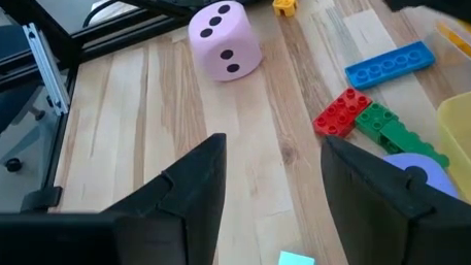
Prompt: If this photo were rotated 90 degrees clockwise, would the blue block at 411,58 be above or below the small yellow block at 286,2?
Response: below

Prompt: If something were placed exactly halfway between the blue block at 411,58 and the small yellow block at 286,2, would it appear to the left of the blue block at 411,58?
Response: yes

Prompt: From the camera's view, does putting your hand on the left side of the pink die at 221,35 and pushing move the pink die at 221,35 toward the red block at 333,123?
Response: yes

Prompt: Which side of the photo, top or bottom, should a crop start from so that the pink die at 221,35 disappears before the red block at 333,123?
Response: top

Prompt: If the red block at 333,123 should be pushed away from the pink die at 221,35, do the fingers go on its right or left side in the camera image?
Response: left

